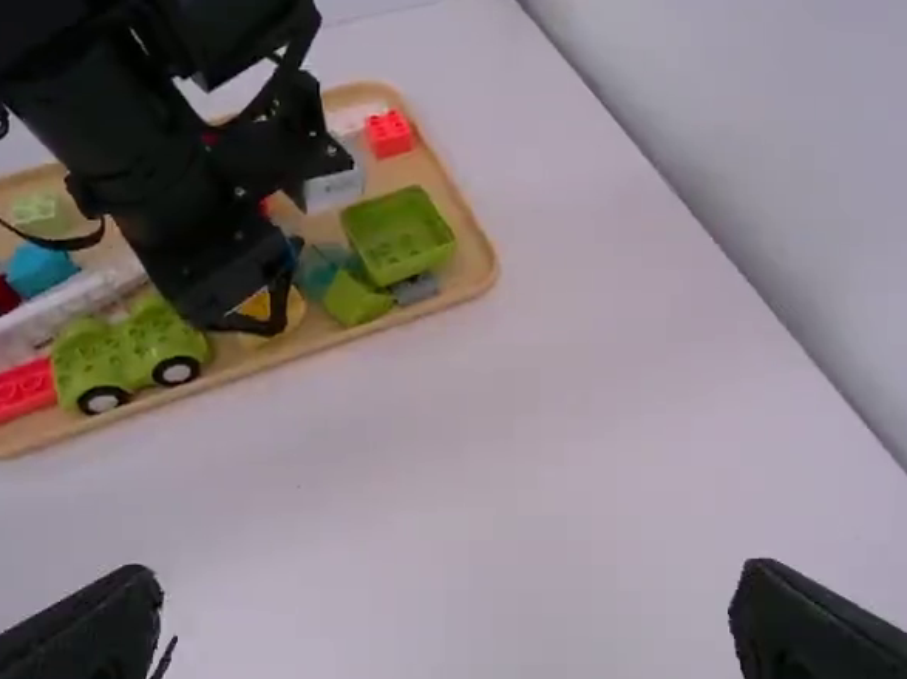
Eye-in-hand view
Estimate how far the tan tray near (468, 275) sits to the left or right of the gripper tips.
0.015 meters to the right
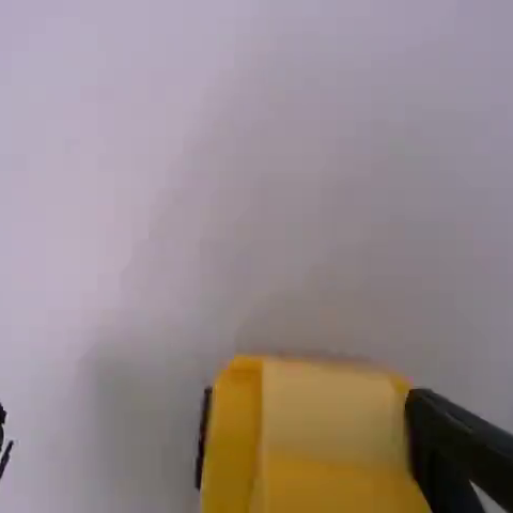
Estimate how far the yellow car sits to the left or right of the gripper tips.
0.020 meters to the right
